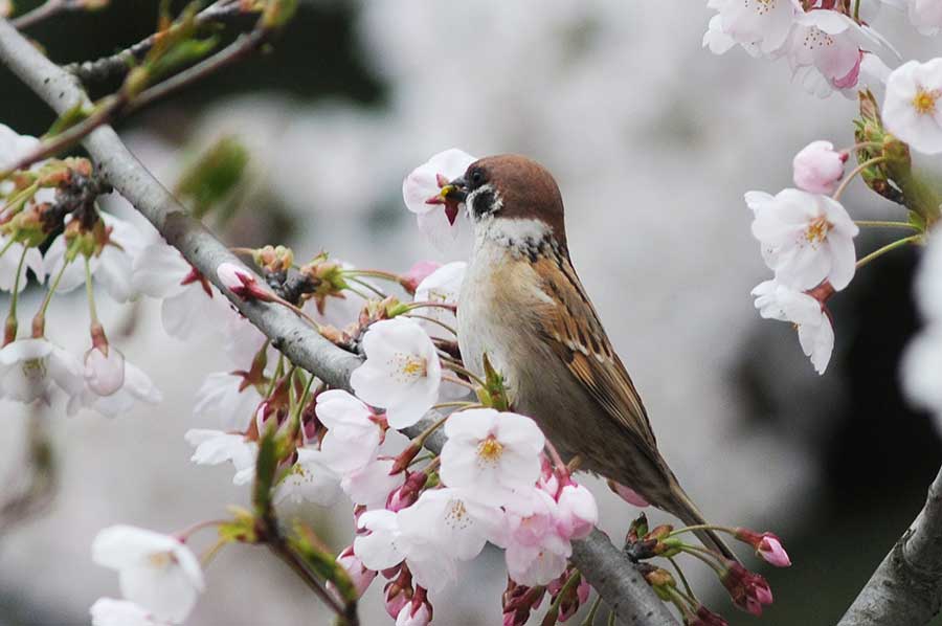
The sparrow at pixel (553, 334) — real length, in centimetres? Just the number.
14.9
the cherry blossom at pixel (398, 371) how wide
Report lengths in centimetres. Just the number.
2.7
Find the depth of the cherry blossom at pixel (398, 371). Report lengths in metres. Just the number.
0.503
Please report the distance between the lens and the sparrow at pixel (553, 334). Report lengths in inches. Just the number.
25.6
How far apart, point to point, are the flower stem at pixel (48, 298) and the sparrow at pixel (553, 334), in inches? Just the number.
6.3
